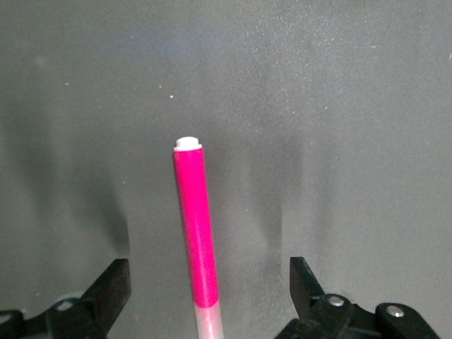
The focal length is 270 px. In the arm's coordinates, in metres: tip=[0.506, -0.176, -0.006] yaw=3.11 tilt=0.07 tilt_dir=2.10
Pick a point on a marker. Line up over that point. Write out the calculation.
Marker: at (188, 155)
Where the gripper would land: (211, 276)
Gap right in the image ≈ -0.009 m
Gap up in the image ≈ 0.074 m
Image right, in the arm's axes = (cos(yaw), sin(yaw)) = (cos(3.11), sin(3.11)) = (-1.000, 0.032)
Image up, in the arm's axes = (-sin(yaw), cos(yaw)) = (-0.032, -1.000)
Move = gap right × image right + gap up × image up = -0.009 × (-1.000, 0.032) + 0.074 × (-0.032, -1.000) = (0.007, -0.074) m
Goal = tip + move = (0.506, -0.176) + (0.007, -0.074) = (0.513, -0.250) m
Length of the move = √(0.007² + (-0.074)²) = 0.074 m
Lined up to begin with (within 0.02 m)? 0.074 ≥ 0.02, so no
